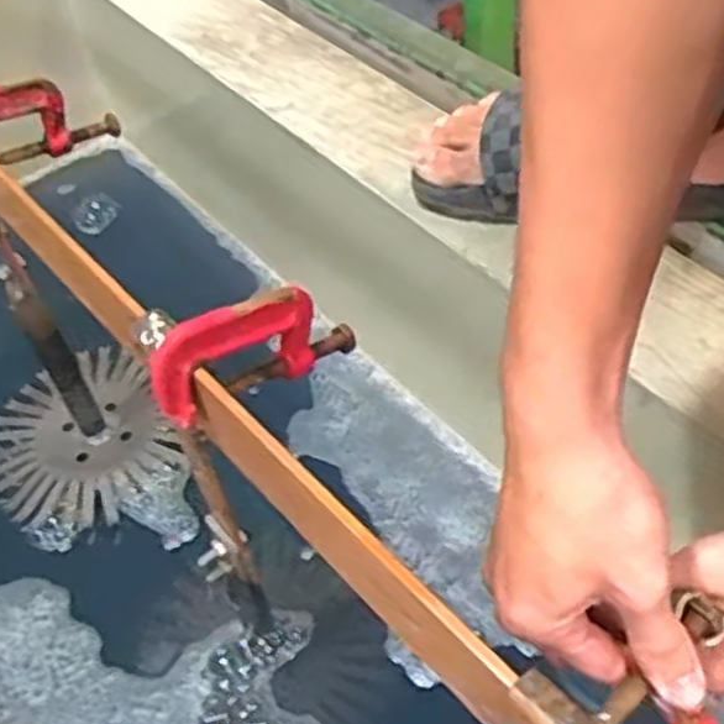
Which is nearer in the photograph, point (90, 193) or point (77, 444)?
point (77, 444)

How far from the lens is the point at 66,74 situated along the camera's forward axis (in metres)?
1.068

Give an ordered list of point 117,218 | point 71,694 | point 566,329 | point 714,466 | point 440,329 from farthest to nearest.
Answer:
point 117,218, point 440,329, point 71,694, point 714,466, point 566,329

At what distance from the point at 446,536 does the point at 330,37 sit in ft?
1.599

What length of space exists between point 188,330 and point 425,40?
1.570 feet

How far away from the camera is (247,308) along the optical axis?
444 millimetres

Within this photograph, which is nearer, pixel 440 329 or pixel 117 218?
pixel 440 329

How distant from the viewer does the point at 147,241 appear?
1.098m

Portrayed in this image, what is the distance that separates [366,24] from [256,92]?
14.4 cm

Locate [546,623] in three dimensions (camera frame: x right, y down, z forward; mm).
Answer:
(70, 100, 347)

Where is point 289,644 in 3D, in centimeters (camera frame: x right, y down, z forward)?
(-5.6, 21.7, 69.8)

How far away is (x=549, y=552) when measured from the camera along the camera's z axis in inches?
13.16

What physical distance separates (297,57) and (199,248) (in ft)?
1.182

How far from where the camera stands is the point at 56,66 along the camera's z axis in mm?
1053

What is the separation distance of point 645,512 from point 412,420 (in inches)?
20.07

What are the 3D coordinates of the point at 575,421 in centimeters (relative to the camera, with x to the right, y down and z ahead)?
(7.4, 2.1, 31.9)

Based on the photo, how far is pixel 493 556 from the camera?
35.9 cm

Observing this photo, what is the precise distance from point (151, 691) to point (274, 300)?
37.7 cm

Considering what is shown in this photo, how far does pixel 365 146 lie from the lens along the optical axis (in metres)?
0.728

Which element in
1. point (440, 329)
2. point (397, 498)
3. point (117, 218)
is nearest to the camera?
point (397, 498)

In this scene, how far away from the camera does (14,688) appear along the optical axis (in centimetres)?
69.5

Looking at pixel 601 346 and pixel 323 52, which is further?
pixel 323 52

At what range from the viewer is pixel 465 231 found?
2.143ft
